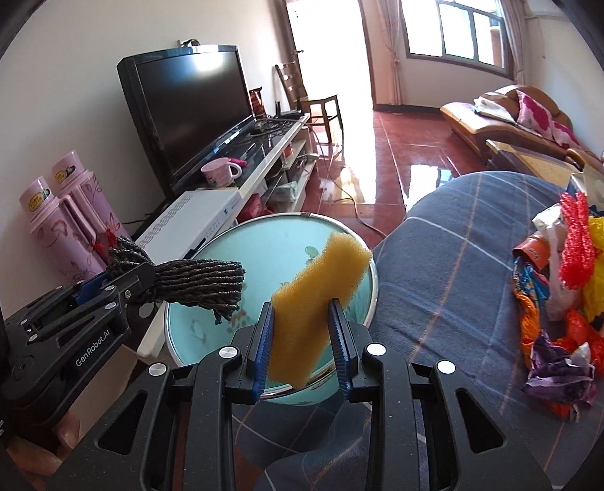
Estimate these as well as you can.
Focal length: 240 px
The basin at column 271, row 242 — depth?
31.9 cm
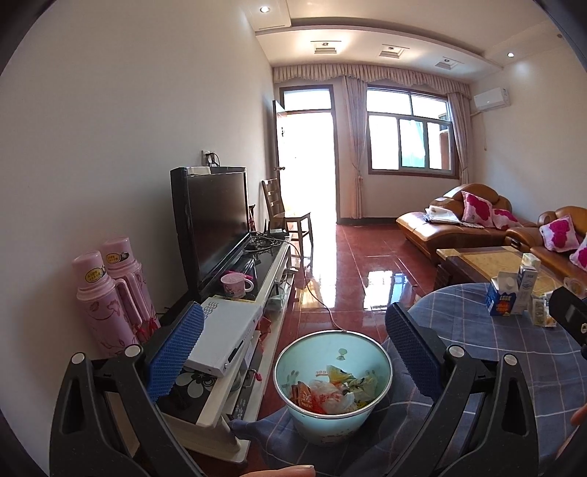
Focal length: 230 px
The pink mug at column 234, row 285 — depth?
89.0 cm
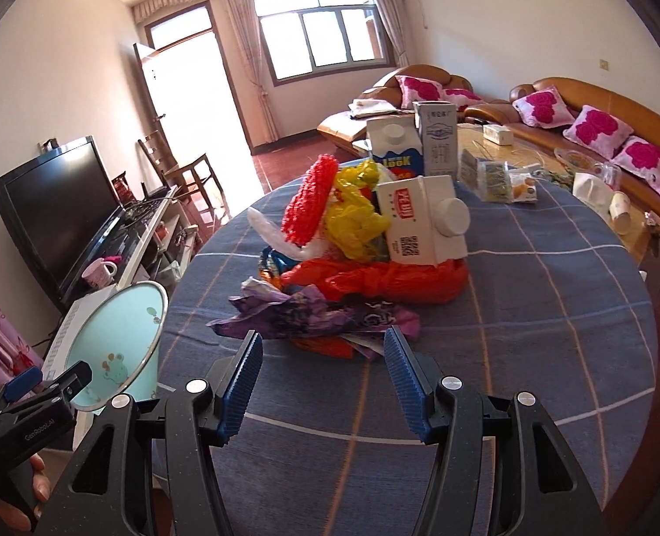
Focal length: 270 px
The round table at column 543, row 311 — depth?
17.7 cm
